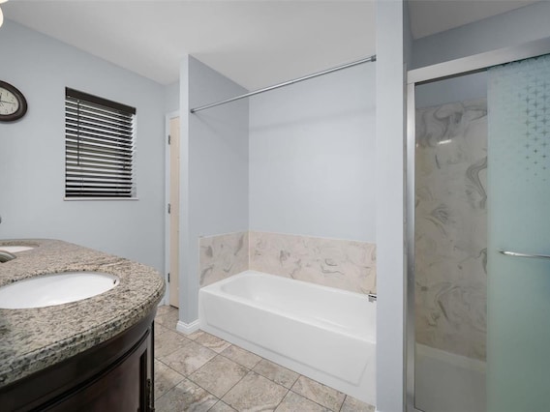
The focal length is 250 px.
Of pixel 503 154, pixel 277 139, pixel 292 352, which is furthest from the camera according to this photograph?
pixel 277 139

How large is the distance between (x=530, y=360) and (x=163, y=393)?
199cm

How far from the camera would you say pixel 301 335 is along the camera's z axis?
1.82 m

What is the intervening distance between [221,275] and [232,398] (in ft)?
4.01

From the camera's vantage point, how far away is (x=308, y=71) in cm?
263

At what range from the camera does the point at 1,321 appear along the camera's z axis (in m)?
0.57

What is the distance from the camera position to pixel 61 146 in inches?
80.4

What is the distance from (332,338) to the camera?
1700 millimetres

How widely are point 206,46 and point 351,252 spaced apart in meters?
2.30

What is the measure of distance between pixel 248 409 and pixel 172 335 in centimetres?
111

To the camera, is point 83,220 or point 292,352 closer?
point 292,352

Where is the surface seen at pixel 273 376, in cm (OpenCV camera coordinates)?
(-2, 122, 178)

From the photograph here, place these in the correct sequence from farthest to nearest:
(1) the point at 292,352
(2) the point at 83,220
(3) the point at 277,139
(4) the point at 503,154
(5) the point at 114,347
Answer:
(3) the point at 277,139
(2) the point at 83,220
(1) the point at 292,352
(4) the point at 503,154
(5) the point at 114,347

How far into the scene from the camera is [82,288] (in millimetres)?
1019

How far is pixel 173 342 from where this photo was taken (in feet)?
7.00

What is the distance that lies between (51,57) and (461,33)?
329cm

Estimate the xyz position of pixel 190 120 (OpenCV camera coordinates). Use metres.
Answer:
(-0.80, -0.81, 2.29)

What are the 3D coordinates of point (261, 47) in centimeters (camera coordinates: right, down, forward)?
(-12, -141, 220)

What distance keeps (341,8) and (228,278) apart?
256 cm

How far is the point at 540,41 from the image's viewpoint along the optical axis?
117 centimetres

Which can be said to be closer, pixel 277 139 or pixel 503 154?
pixel 503 154

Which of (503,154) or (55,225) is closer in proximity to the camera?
(503,154)

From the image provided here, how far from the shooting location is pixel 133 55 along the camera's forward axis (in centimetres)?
228
